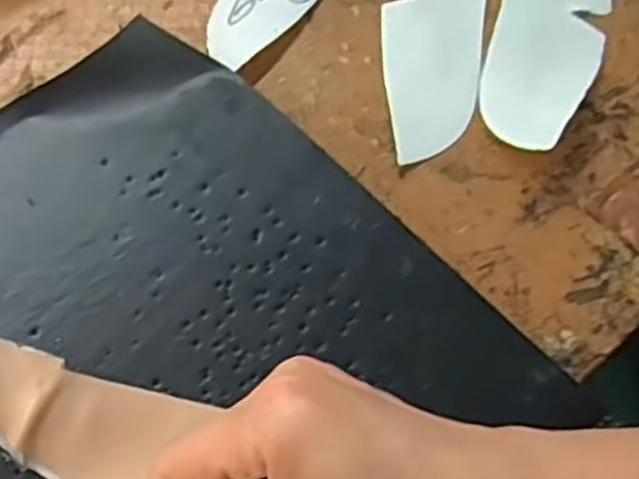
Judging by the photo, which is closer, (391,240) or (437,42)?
(391,240)

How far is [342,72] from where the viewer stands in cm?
45.5

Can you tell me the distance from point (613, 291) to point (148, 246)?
0.23 m

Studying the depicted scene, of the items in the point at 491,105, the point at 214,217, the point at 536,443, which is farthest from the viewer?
the point at 491,105

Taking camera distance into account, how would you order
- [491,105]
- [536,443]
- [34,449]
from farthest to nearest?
[491,105] > [34,449] > [536,443]

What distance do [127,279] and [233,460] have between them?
171 millimetres

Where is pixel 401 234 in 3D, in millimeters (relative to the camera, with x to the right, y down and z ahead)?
(39, -2, 403)

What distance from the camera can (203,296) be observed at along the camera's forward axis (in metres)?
0.39

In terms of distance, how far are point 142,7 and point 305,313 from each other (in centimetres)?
20.9

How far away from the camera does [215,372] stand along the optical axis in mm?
373

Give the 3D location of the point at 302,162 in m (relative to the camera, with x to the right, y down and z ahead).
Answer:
(-0.010, -0.038, 0.414)

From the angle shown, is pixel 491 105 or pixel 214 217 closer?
pixel 214 217

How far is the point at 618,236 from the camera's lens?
42.4 cm

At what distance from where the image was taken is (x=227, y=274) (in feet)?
1.28

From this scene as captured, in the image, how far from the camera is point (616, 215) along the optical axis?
0.43 metres

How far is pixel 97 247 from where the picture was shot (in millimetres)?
392

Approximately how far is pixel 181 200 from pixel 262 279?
5.8 cm

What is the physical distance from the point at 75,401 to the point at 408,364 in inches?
5.95

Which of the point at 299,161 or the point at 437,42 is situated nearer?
the point at 299,161

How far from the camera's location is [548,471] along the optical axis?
0.807ft

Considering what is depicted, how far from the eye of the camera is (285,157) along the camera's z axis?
41.4cm

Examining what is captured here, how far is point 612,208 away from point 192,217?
20.9cm

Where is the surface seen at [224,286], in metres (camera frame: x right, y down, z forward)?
(-0.046, 0.022, 0.388)
